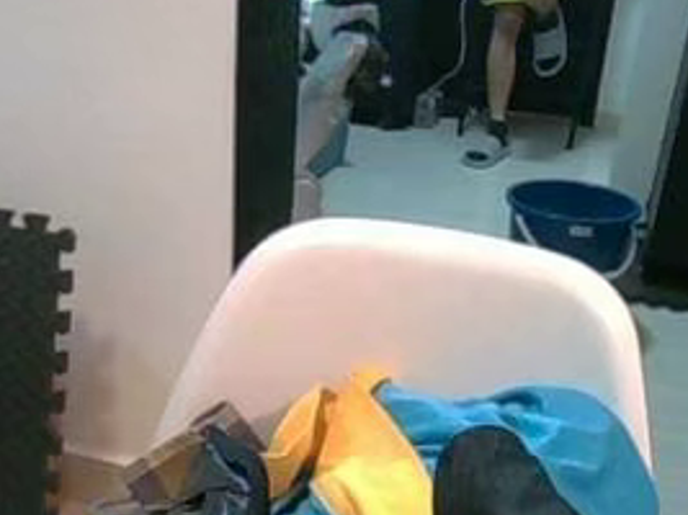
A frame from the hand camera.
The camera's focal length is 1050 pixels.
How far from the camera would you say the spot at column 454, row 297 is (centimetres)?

71.8 cm

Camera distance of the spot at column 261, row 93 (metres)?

1.294 m

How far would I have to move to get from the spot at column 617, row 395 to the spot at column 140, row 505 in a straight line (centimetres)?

31.8 cm

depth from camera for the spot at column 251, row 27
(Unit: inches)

48.9 in

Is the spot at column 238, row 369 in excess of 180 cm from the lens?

no

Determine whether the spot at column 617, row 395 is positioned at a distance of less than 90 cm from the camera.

yes

